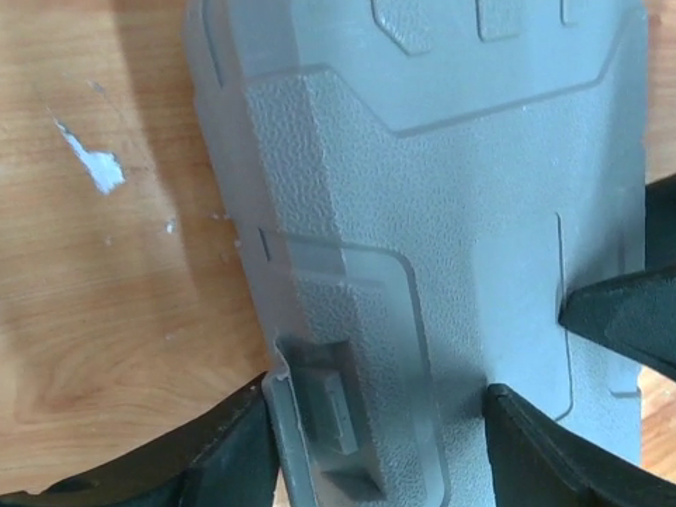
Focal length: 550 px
- Determine whether the gripper is lined up with the grey case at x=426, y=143 to a tolerance of 1.2 inches.
- no
- How far past the fingertips, in the pointing direction, is the grey case?
- 0.8 inches from the fingertips.
